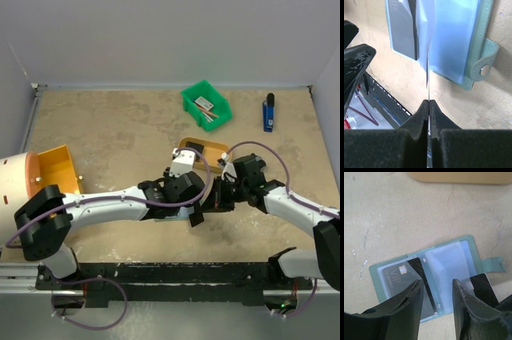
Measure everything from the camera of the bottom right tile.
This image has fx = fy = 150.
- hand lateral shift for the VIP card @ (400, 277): Left: 5.9 centimeters
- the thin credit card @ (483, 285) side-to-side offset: Right: 5.3 centimeters
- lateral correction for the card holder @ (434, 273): Left: 0.7 centimeters
